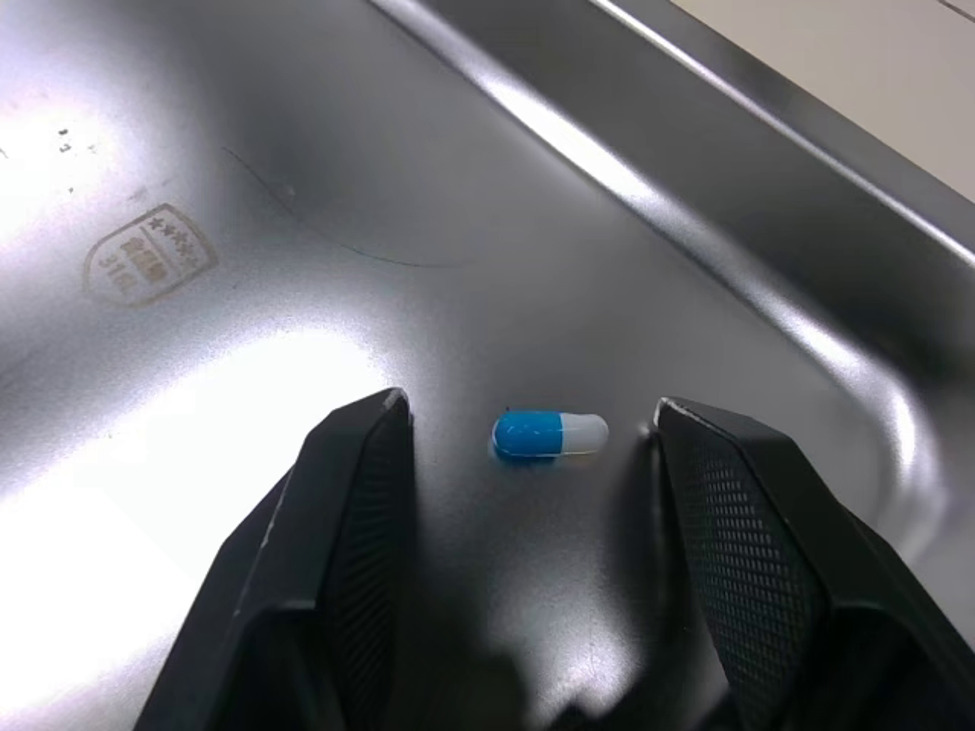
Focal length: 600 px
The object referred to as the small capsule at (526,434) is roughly 21 mm long.
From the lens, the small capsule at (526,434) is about 99 mm away.
